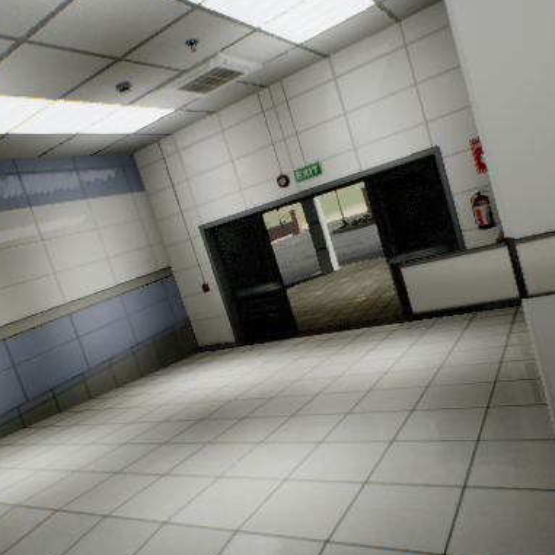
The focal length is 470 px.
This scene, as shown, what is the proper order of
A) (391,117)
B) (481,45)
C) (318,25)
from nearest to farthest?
(481,45) → (318,25) → (391,117)

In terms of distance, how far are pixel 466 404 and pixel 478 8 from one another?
2.64m

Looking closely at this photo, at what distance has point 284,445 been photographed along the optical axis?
3279 millimetres

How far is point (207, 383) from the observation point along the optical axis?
5.90 m

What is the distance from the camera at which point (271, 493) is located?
2.62 m

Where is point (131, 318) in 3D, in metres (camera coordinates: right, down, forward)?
(-2.44, 0.68, 7.71)

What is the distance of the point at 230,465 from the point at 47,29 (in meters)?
3.48

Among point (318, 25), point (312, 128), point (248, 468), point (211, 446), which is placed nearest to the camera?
point (248, 468)

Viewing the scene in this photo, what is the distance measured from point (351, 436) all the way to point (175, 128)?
19.9ft

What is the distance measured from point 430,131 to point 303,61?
6.32 feet

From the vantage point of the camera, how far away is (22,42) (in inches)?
141

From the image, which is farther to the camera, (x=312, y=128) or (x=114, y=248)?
(x=114, y=248)

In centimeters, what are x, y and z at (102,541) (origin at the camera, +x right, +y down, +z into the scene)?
(-97, 146, 257)

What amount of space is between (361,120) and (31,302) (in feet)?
17.0

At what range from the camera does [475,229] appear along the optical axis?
614 cm

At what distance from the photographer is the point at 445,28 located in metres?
5.71

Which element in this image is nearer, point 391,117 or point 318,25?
point 318,25

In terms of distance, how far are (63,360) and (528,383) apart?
5.78 metres

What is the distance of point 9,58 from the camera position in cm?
373

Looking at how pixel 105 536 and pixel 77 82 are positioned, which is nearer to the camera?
pixel 105 536

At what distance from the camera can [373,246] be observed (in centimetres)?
1655

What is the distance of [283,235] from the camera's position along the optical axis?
1665 inches

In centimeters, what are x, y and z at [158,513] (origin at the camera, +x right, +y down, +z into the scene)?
(-70, 137, 270)
